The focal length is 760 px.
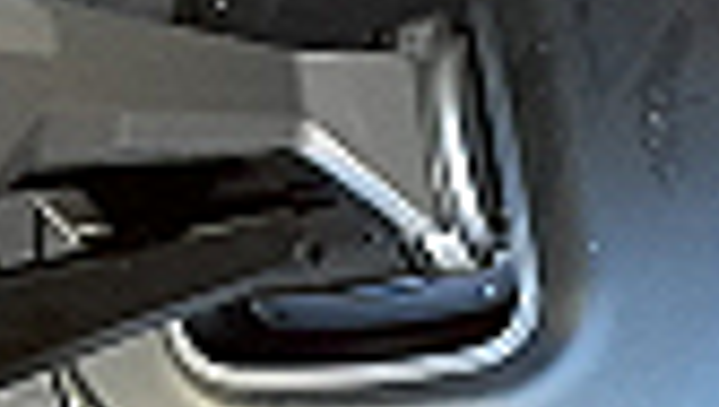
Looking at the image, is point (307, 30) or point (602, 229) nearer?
point (602, 229)

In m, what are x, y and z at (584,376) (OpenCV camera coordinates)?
(0.115, 0.089, 0.381)

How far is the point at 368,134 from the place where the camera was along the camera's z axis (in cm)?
28.0

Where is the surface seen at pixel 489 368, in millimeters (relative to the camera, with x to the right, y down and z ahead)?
(69, 88, 399)

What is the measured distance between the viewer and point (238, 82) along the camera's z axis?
219 mm

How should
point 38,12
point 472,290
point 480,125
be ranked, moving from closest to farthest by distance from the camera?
point 38,12
point 480,125
point 472,290

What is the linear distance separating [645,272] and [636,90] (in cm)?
9.1

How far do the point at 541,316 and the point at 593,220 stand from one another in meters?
0.056

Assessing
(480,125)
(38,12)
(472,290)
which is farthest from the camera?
(472,290)

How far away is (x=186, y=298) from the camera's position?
0.197 meters

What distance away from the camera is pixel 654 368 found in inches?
14.55

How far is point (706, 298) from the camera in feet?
1.185

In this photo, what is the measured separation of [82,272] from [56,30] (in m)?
0.052

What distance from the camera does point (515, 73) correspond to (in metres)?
0.397

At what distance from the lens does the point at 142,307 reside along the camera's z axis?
18.0cm

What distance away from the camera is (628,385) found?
1.227 feet

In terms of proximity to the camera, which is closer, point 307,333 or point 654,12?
point 654,12

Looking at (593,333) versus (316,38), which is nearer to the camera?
(593,333)

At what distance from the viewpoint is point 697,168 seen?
1.193ft

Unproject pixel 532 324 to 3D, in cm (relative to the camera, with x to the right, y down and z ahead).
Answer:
(8.6, 6.0, 37.2)

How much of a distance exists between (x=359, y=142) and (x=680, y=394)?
214 mm

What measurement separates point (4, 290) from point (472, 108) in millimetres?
240

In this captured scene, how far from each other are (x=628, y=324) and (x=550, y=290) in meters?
0.042
